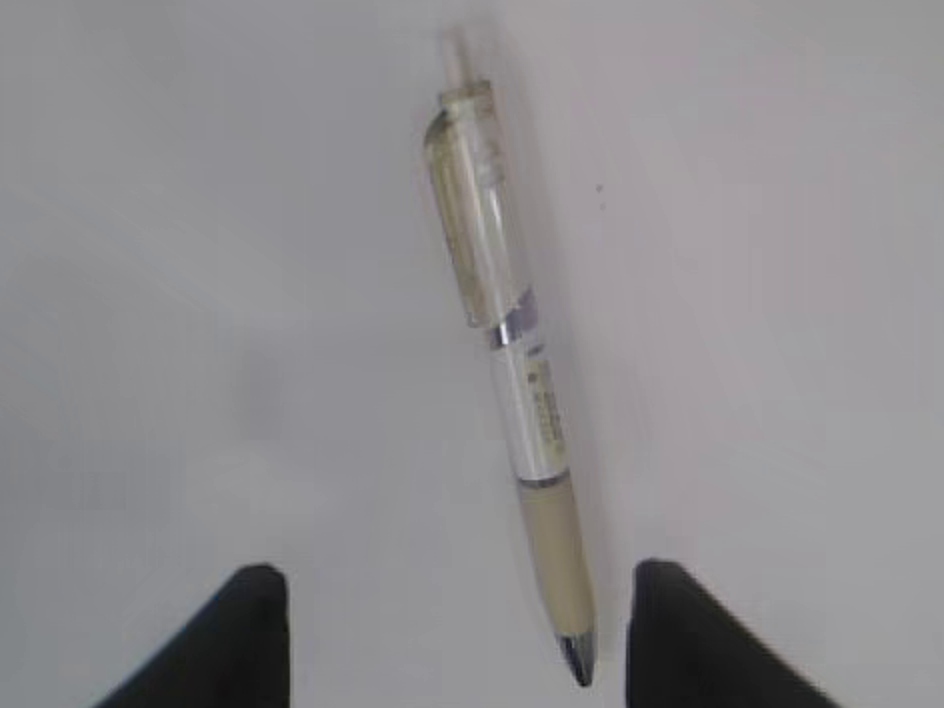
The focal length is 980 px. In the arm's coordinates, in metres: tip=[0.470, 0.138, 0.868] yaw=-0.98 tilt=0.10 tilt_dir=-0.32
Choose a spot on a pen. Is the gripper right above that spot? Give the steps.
Pen: pixel (463, 139)
Going straight down, the gripper lands at: (418, 385)
Offset right in the image ≈ 0.008 m
Offset up in the image ≈ 0.054 m
Image right, in the arm's axes = (cos(yaw), sin(yaw)) = (cos(-0.98), sin(-0.98)) = (0.557, -0.830)
Image up, in the arm's axes = (-sin(yaw), cos(yaw)) = (0.830, 0.557)
Move = offset right × image right + offset up × image up = 0.008 × (0.557, -0.830) + 0.054 × (0.830, 0.557) = (0.049, 0.023) m
New position = tip + move = (0.470, 0.138) + (0.049, 0.023) = (0.519, 0.161) m
Length of the move = √(0.049² + 0.023²) = 0.054 m
Lined up (within 0.02 m)? 0.054 ≥ 0.02, so no
